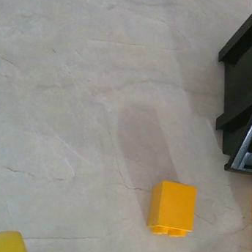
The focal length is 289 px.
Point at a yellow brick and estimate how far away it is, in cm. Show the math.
Location: (171, 208)
Opposite edges: (169, 234), (175, 182)
Size in pixels = √((175 - 169)² + (234 - 182)²) = 52 px
Physical size ≈ 4.6 cm
Depth = focal length × physical size / size in pixels = 289 × 4.6 / 52 = 25.6 cm
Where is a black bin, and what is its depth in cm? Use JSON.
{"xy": [244, 85], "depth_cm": 28.6}
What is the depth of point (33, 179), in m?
0.243
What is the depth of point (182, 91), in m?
0.321
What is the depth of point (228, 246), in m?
0.281
